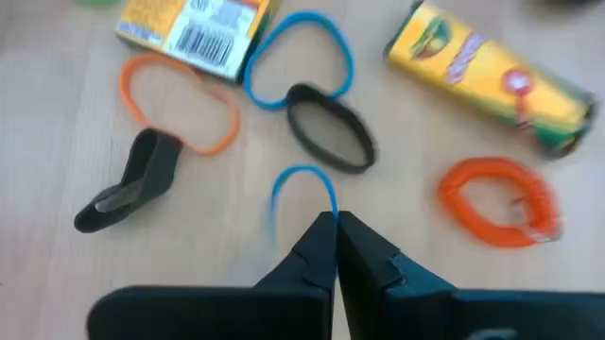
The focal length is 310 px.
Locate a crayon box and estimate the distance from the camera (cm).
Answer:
[194,27], 16.2 cm

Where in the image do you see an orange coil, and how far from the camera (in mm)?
(496,204), 157 mm

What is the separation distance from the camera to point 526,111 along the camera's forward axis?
14.9 centimetres

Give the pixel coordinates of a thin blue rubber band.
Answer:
[302,189]

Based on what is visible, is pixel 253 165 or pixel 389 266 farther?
pixel 253 165

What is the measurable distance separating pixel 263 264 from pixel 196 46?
11.8cm

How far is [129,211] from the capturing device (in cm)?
14.2

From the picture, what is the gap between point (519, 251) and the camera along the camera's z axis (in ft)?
0.504

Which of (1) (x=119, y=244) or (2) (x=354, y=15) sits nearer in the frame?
(1) (x=119, y=244)

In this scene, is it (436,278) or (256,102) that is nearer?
(436,278)

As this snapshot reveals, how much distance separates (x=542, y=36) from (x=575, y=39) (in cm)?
1.9

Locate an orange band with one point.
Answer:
(180, 99)

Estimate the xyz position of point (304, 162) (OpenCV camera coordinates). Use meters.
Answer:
(0.000, -0.005, 0.161)

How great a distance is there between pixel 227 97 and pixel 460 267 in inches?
5.88

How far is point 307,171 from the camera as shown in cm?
16.0

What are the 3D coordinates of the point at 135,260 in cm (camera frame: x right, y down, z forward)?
(-8.5, 4.3, 15.2)

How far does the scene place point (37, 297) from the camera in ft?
0.486

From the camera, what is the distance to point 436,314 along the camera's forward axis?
39mm

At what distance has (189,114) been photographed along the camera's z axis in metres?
0.165

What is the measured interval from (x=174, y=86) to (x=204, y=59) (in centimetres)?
2.4

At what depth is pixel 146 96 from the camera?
0.166m
